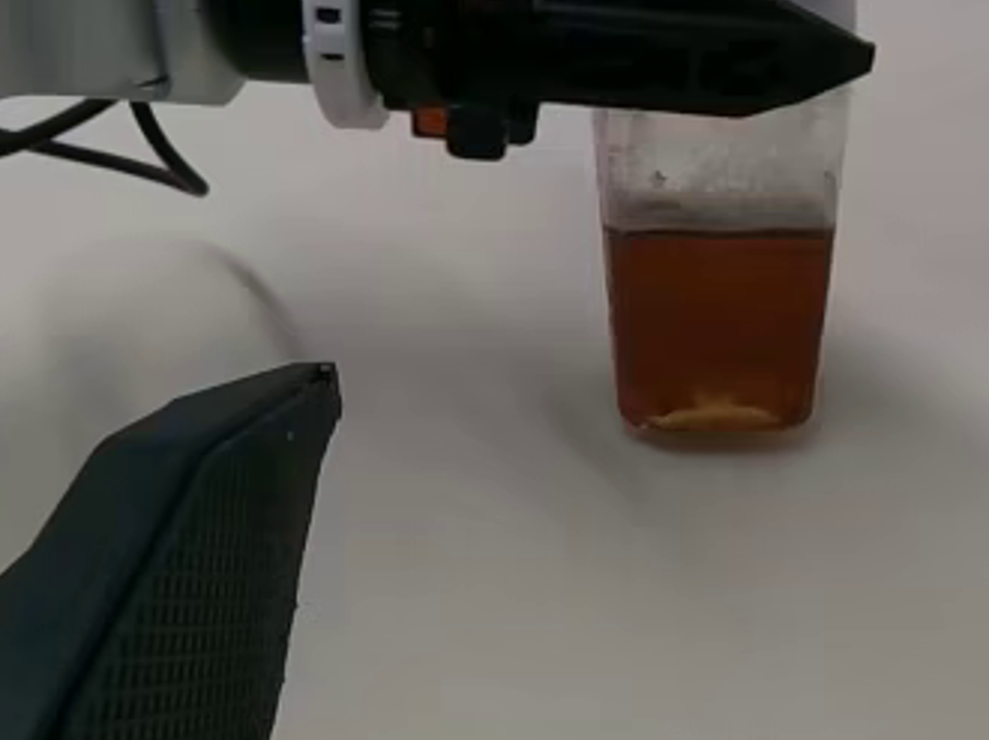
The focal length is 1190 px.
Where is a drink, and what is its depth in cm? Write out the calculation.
Pixel: (714, 310)
Opposite edges: (612, 329), (822, 329)
Size in the image = 822 - 612 = 210 px
Real size ~ 5.2 cm
Distance = focal length * real size / size in the image = 1190 * 5.2 / 210 = 29.5 cm
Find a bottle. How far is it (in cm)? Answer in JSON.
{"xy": [714, 211], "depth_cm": 26.6}
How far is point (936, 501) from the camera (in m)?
0.293
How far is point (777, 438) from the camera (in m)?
0.311
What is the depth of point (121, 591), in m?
0.064
